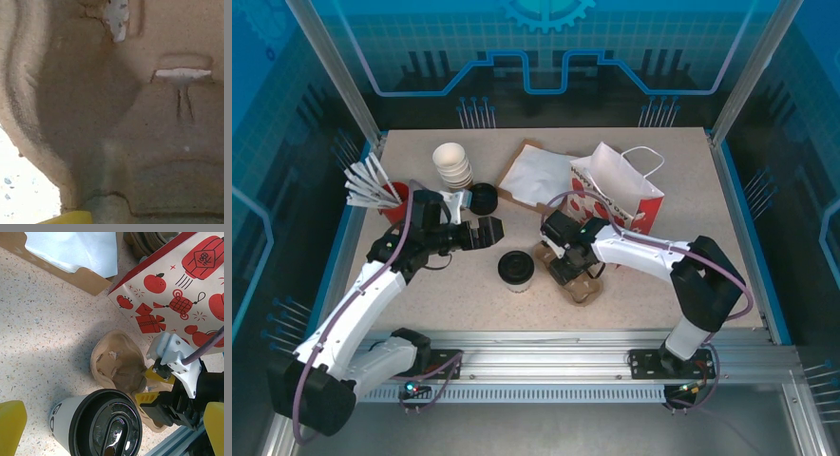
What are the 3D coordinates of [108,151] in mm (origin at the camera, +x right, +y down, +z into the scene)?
(-1, 12, 100)

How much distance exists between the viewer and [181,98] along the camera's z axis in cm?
11.2

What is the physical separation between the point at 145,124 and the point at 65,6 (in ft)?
0.14

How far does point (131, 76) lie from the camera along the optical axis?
12.4cm

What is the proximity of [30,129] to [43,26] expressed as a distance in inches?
1.06

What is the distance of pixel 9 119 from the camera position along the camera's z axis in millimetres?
92

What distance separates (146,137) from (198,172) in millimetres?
18

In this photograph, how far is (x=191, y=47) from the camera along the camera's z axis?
0.12 meters

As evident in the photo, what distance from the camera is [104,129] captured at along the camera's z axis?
0.348ft

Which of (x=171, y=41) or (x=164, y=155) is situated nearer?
(x=164, y=155)

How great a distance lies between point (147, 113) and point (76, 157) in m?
0.03

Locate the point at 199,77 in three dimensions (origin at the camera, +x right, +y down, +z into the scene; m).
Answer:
(0.033, -0.013, 0.123)

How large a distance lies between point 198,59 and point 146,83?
2.1 centimetres

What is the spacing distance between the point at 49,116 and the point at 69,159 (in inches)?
0.52

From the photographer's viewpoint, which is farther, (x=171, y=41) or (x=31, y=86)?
(x=171, y=41)

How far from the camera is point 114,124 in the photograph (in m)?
0.11

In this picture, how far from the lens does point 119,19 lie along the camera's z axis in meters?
0.12

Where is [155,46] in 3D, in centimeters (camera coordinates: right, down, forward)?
(1.6, -2.4, 12.2)

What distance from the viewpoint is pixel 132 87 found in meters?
0.12

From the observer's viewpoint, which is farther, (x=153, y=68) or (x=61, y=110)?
(x=153, y=68)

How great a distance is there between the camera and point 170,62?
0.402 feet
